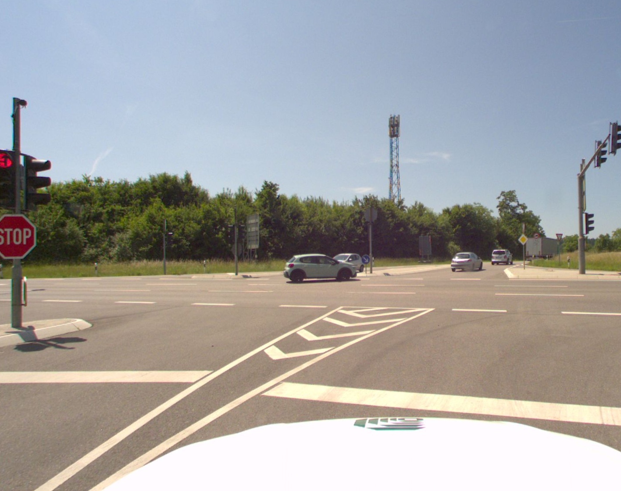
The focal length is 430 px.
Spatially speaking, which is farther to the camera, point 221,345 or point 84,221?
point 84,221

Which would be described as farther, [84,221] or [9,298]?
[84,221]

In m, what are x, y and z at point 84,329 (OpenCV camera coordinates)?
(-4.81, 1.82, 10.29)

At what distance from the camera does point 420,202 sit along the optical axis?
7505cm

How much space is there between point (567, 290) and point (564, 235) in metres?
23.7

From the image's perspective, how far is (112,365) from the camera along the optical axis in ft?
21.9

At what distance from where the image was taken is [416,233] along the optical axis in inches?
2525

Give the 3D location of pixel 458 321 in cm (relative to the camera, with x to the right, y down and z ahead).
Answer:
(348, 175, 948)

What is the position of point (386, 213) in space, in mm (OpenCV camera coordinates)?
(11503, -4704, 61688)

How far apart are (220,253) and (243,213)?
560cm

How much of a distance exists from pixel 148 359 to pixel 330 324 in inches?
156

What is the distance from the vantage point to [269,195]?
5874 centimetres

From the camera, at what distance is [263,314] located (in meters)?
11.7

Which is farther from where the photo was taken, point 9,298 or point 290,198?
point 290,198

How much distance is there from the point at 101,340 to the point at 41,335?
141 cm

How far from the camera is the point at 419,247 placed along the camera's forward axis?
6710 centimetres

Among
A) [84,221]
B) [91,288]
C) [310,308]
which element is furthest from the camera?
[84,221]

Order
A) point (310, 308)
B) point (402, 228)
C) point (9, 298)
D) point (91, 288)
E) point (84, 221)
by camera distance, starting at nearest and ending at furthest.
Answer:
point (310, 308) < point (9, 298) < point (91, 288) < point (84, 221) < point (402, 228)

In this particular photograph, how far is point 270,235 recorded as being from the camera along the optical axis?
191 feet

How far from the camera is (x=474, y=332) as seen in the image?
801 cm

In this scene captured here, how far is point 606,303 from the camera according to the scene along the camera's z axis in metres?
11.5

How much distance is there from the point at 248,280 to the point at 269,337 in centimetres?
1830

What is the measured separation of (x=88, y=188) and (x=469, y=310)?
5704 centimetres
